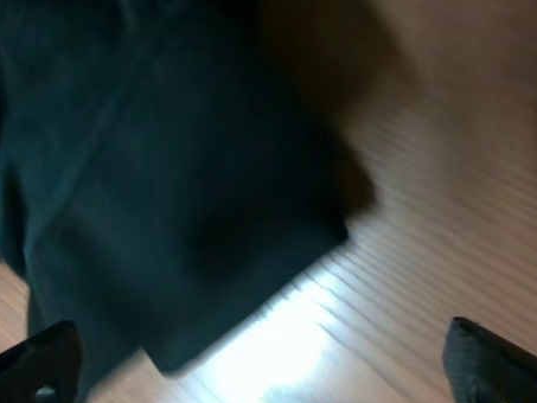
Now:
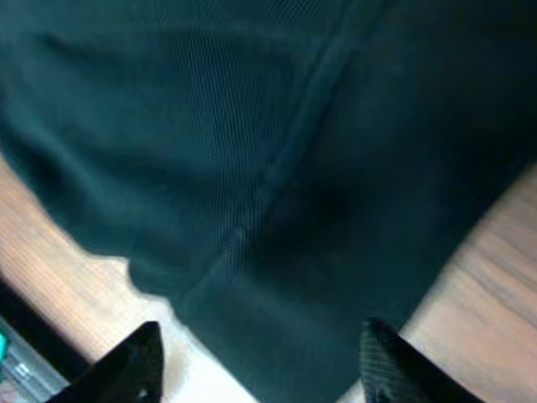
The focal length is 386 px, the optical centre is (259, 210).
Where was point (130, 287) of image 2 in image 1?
hidden
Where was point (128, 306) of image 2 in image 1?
hidden
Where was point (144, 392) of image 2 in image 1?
on the gripper
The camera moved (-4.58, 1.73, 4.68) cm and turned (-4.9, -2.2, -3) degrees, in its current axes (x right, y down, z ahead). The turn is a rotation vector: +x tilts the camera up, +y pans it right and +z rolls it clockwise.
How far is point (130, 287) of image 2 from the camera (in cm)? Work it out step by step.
Same point in image 1: hidden, so can't triangulate
Estimated depth ≈ 22.7 cm
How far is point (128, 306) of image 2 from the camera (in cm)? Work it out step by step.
Same point in image 1: hidden, so can't triangulate
Estimated depth ≈ 23.5 cm
